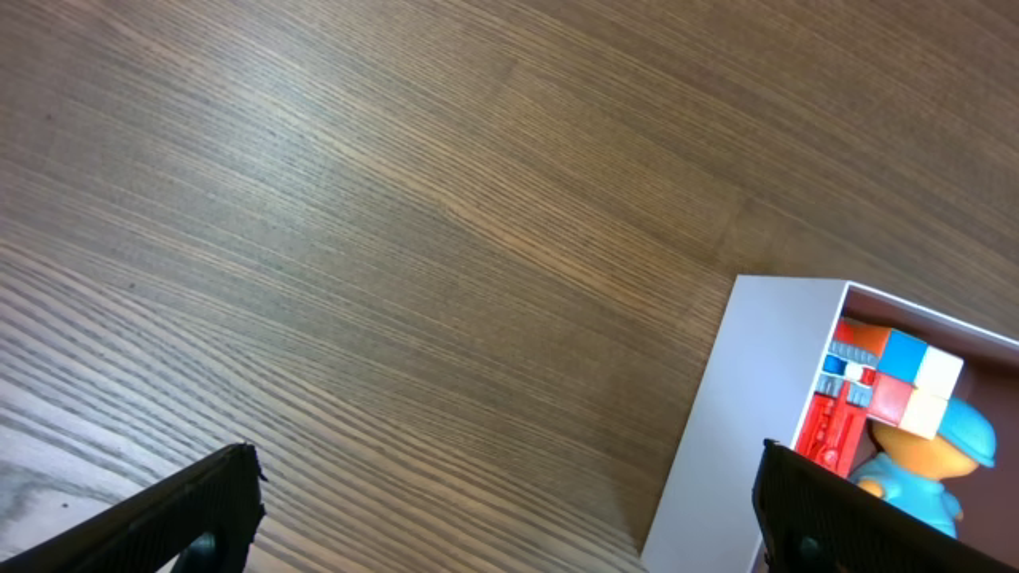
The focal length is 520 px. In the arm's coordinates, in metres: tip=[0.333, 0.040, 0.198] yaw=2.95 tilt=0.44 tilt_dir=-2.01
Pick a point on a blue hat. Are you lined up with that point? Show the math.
Blue hat: at (967, 430)
Spot straight below the gripper: (467, 335)
Gap right in the picture ≈ 0.285 m
Gap up in the picture ≈ -0.051 m
Picture right, in the arm's axes = (cos(yaw), sin(yaw)) = (cos(2.95), sin(2.95)) = (-0.982, 0.190)
Picture up, in the arm's axes = (-sin(yaw), cos(yaw)) = (-0.190, -0.982)
Move = gap right * picture right + gap up * picture up = 0.285 * (-0.982, 0.190) + (-0.051) * (-0.190, -0.982) = (-0.270, 0.104) m
Target = tip + move = (0.333, 0.040) + (-0.270, 0.104) = (0.063, 0.144) m
Distance to move = sqrt((-0.270)^2 + 0.104^2) = 0.289 m
Lined up (within 0.02 m)? 0.289 >= 0.02, so no
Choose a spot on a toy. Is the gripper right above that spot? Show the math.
Toy: at (900, 476)
Spot straight below the gripper: (467, 335)
Gap right in the picture ≈ 0.260 m
Gap up in the picture ≈ -0.084 m
Picture right, in the arm's axes = (cos(yaw), sin(yaw)) = (cos(2.95), sin(2.95)) = (-0.982, 0.190)
Picture up, in the arm's axes = (-sin(yaw), cos(yaw)) = (-0.190, -0.982)
Move = gap right * picture right + gap up * picture up = 0.260 * (-0.982, 0.190) + (-0.084) * (-0.190, -0.982) = (-0.239, 0.132) m
Target = tip + move = (0.333, 0.040) + (-0.239, 0.132) = (0.094, 0.172) m
Distance to move = sqrt((-0.239)^2 + 0.132^2) = 0.273 m
Lined up (within 0.02 m)? 0.273 >= 0.02, so no
